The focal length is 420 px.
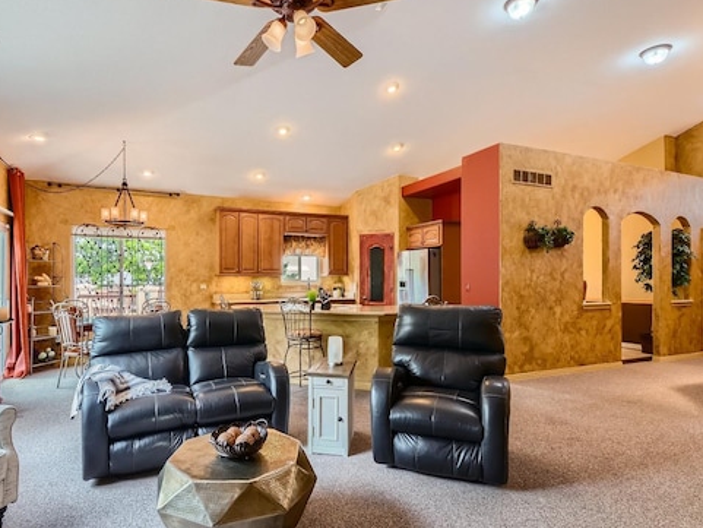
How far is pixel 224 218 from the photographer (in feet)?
25.3

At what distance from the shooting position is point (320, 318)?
16.8ft

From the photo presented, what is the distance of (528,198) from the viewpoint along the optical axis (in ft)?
19.4

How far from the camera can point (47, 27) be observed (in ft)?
9.60

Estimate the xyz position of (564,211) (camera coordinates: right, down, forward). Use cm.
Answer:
(296, -72, 625)

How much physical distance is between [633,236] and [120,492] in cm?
961

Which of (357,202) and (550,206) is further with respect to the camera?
(357,202)

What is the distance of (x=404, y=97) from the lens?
5562mm

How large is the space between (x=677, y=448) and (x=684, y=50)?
193 inches

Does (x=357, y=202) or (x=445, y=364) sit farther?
(x=357, y=202)

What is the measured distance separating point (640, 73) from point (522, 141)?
1677 millimetres

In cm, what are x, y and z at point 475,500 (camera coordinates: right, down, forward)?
(73, 142, 254)

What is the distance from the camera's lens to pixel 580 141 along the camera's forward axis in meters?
7.71

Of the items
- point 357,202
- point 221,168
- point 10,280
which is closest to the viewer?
point 10,280

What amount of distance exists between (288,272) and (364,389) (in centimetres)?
402

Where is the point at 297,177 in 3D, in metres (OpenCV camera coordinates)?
(-0.99, -1.53, 7.56)

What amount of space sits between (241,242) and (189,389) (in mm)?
4995

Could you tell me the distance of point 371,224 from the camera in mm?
8258

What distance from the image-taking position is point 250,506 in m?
1.73

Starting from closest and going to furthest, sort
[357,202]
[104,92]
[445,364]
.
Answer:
[445,364] → [104,92] → [357,202]

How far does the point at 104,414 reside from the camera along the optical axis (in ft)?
8.44

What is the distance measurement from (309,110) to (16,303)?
4.80m

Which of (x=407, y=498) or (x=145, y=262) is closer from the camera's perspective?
(x=407, y=498)
